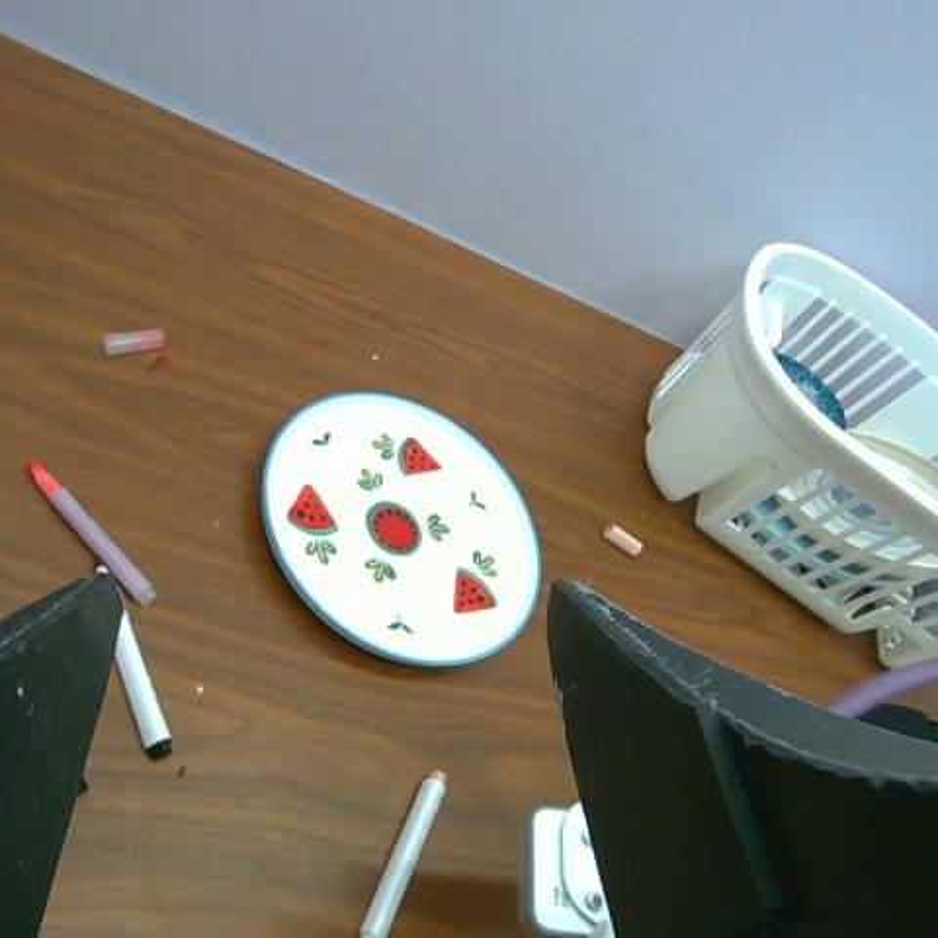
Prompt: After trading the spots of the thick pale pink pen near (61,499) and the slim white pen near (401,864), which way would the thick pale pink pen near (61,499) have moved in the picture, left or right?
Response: right

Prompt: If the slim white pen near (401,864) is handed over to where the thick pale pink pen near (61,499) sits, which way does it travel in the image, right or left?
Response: left

